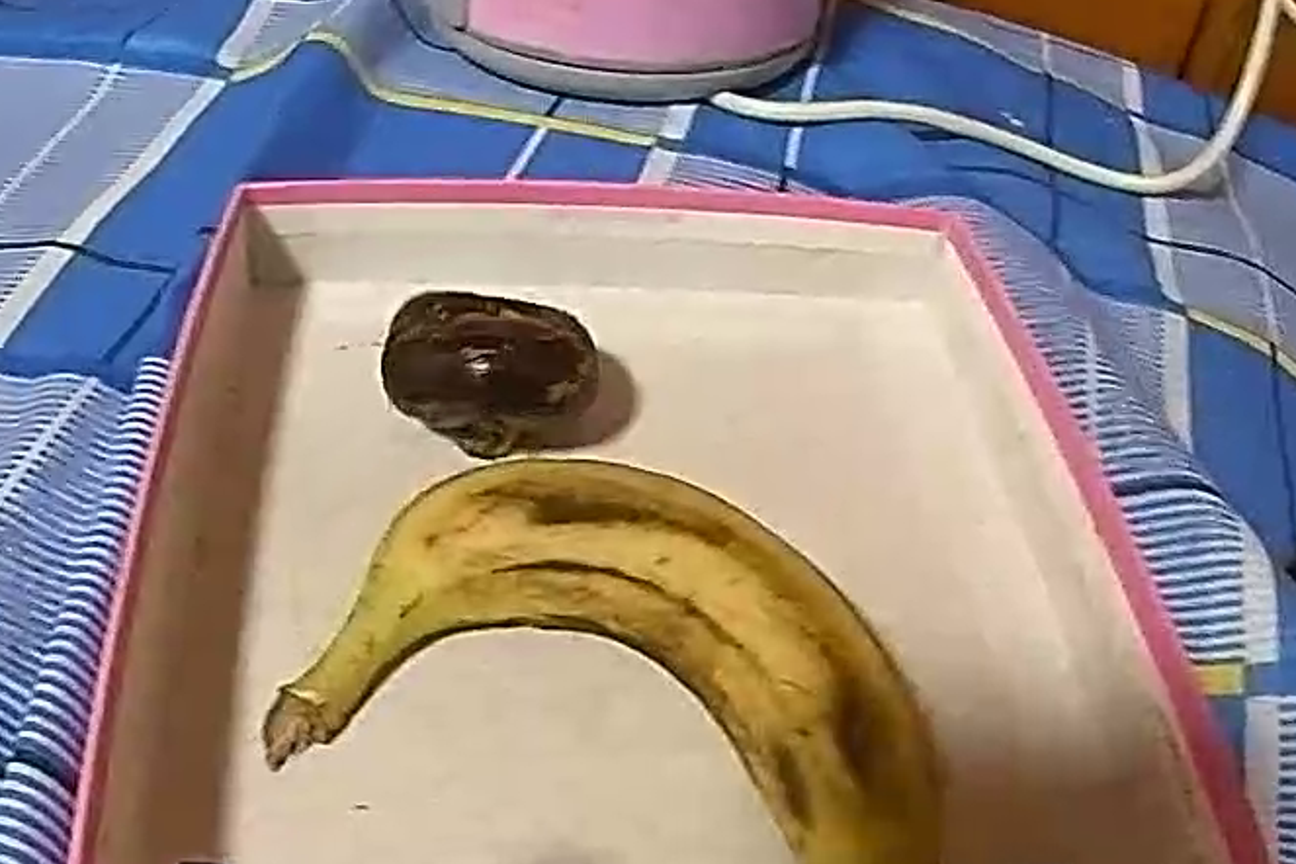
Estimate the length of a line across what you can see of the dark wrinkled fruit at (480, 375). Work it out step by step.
True span ~ 4.4 cm
Endpoints: (383, 359), (593, 394)
Span in the image = sqrt((593 - 383)**2 + (394 - 359)**2) = 213 px
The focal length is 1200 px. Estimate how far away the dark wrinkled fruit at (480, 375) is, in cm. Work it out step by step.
Distance = focal length * true span / span in the image = 1200 * 4.4 / 213 = 24.8 cm
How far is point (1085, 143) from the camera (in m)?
0.41
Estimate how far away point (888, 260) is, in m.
0.30
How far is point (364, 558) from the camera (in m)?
0.24
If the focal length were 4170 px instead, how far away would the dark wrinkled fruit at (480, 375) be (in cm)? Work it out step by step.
Distance = focal length * true span / span in the image = 4170 * 4.4 / 213 = 86.1 cm
